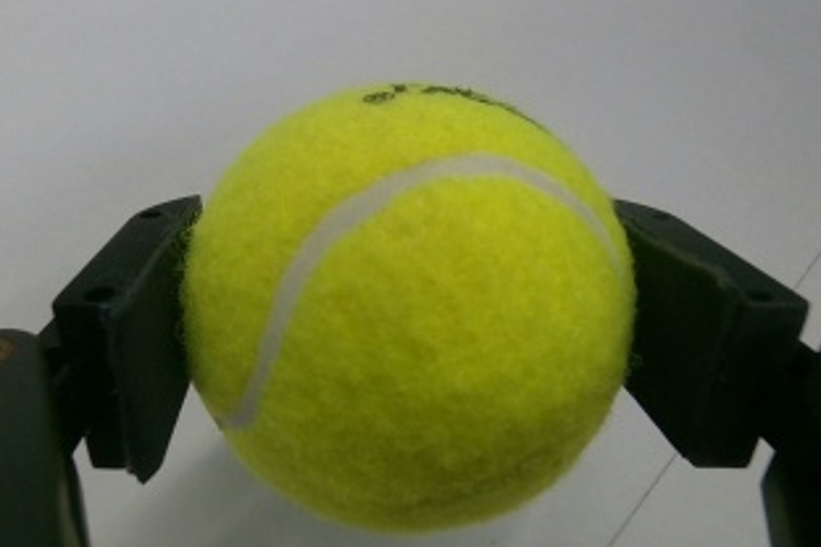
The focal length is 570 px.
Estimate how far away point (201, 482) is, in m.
0.14
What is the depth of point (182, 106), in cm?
18.7
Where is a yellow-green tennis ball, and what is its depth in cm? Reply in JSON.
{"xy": [409, 293], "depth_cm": 6.7}
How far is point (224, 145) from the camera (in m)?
0.18
